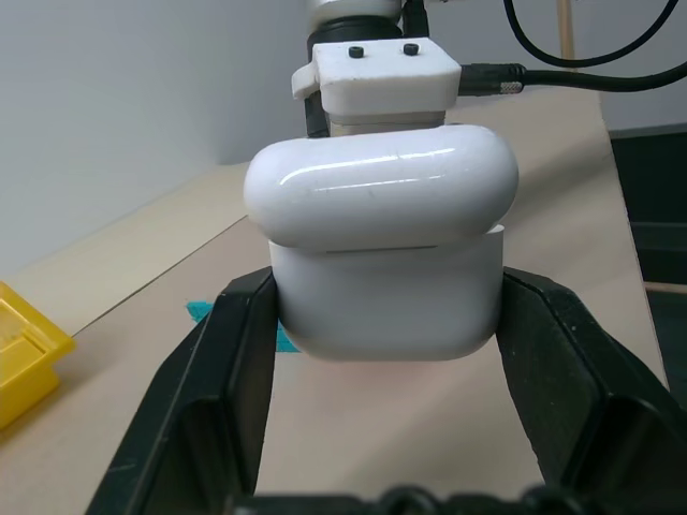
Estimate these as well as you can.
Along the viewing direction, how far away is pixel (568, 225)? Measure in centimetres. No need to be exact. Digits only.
25
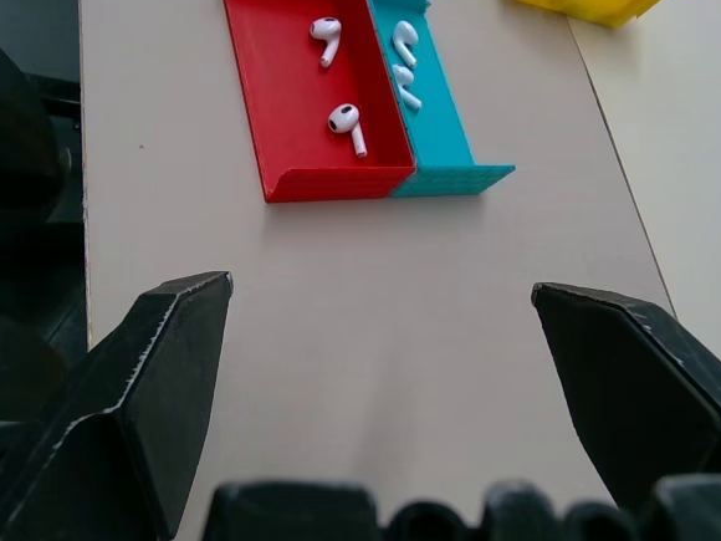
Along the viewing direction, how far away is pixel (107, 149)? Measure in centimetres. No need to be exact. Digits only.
21
